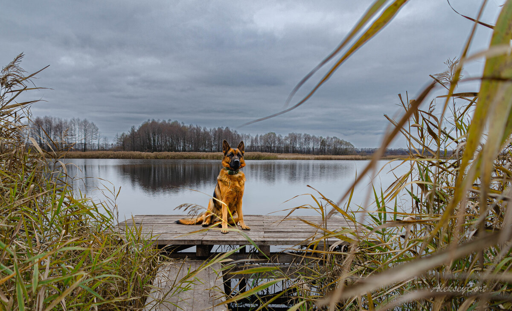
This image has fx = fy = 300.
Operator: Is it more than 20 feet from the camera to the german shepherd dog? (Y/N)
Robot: N
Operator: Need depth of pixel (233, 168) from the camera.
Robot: 9.3 feet
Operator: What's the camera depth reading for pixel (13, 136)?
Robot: 5.4 feet
